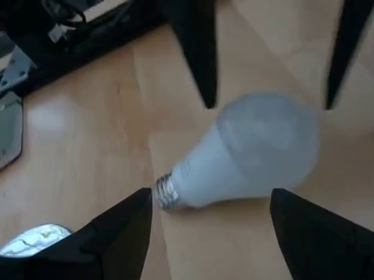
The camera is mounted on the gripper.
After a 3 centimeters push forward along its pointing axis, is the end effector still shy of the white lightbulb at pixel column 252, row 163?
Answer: Yep
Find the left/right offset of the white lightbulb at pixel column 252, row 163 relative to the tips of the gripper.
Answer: Around 26 millimeters to the right.
